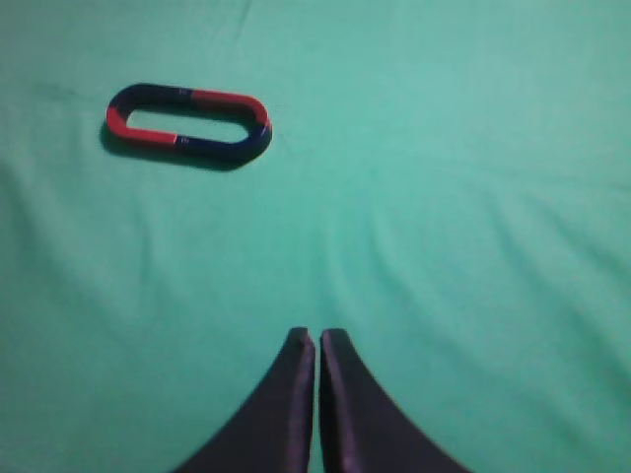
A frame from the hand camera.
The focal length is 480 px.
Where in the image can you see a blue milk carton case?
I'd need a view that shows the blue milk carton case, and this one doesn't.
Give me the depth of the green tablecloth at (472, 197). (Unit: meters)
Seen from the camera, the green tablecloth at (472, 197) lies at a depth of 0.409 metres.
